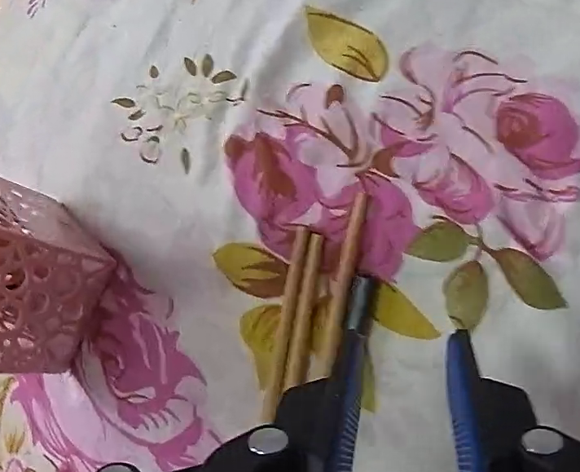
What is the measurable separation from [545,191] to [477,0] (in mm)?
90

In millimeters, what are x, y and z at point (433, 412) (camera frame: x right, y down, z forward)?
(49, 64, 166)

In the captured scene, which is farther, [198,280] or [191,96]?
[191,96]

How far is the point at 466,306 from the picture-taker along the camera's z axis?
169mm

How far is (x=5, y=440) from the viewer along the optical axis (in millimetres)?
252

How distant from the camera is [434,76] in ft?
0.622

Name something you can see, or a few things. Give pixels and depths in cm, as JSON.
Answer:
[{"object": "pink perforated holder", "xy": [0, 298], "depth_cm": 18.2}, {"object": "loose chopsticks", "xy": [305, 303], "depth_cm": 19.0}]

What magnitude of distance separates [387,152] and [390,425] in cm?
10.4

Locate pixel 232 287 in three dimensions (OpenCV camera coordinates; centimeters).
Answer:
(-2.4, 2.1, 20.8)

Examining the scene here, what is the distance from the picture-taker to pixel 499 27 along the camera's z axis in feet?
0.596

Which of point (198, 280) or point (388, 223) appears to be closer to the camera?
point (388, 223)

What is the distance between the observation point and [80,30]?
0.948ft

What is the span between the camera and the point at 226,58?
23.3 cm

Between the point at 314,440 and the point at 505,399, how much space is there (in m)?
0.037

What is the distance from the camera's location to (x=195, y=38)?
0.244 m

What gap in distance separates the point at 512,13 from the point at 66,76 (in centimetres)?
25.6

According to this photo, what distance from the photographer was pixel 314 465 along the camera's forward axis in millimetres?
79
